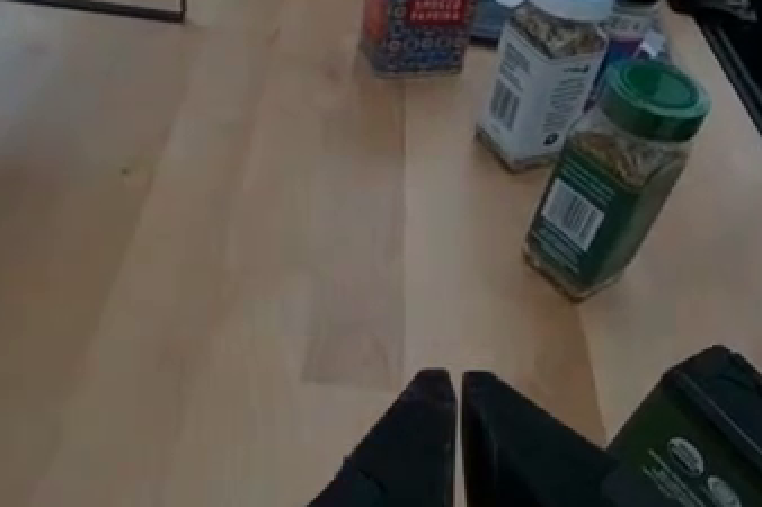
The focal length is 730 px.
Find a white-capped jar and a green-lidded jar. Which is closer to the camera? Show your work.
White-capped jar: pixel (551, 43), depth ≈ 36.9 cm
Green-lidded jar: pixel (630, 138), depth ≈ 29.8 cm
Comparison: 29.8 < 36.9
Answer: green-lidded jar
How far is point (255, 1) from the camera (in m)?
0.52
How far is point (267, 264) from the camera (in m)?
0.34
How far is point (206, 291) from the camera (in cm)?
32.7
